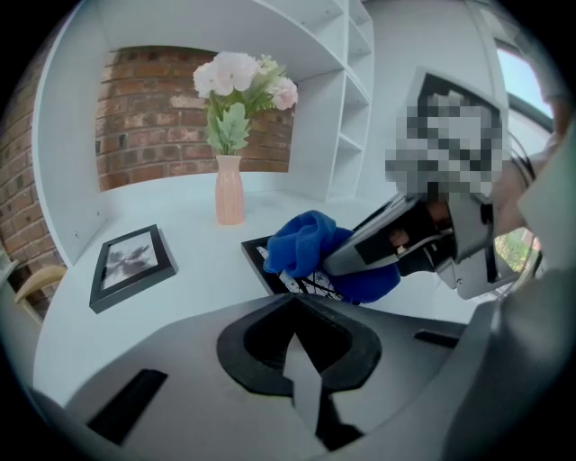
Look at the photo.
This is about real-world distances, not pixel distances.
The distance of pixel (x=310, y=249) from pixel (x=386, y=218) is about 61 mm.
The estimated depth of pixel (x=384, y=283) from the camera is 107 mm.
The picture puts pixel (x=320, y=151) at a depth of 454 mm.
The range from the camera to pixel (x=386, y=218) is 77 mm.
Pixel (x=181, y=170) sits 373 mm from the camera.
